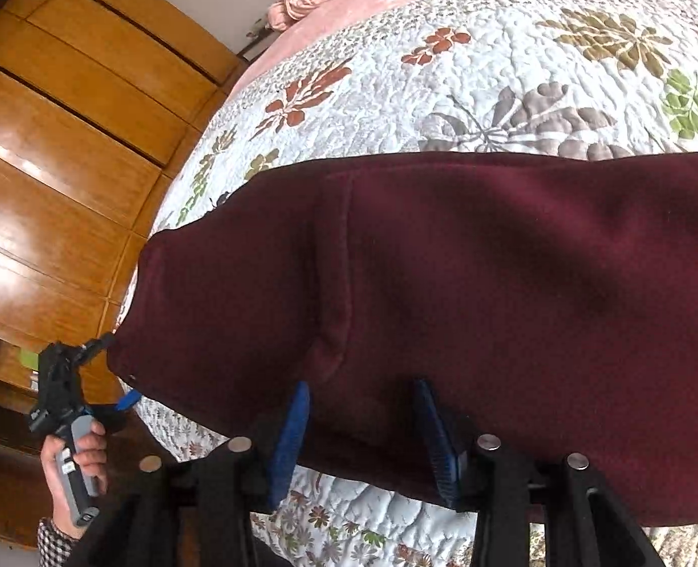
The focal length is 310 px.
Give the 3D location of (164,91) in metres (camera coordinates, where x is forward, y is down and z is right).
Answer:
(1.389, -1.206, -1.141)

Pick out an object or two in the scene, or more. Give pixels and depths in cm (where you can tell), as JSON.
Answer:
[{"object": "wooden wardrobe", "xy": [60, 163]}, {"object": "quilt", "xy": [515, 88], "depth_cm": 16.6}, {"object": "pants", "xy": [515, 274], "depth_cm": 10.2}]

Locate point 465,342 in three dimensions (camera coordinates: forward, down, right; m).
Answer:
(0.108, 0.022, 0.043)

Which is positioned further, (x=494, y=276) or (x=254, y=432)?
(x=494, y=276)

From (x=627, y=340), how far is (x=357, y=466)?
0.122m

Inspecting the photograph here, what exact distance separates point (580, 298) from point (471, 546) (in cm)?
11.0

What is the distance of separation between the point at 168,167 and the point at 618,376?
194.8cm

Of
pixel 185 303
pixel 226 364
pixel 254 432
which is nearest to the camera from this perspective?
pixel 254 432

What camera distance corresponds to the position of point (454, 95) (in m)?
0.196

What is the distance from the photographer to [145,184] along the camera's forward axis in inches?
54.54

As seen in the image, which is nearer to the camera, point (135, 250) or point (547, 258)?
point (547, 258)

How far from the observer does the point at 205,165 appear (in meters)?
0.486

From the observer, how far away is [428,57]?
23.7cm

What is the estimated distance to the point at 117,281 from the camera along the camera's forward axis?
129.7 centimetres

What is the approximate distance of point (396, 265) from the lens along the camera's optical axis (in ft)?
0.422

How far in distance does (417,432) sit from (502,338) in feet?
0.165

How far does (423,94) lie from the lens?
216 millimetres

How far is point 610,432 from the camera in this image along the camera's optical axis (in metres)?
0.068
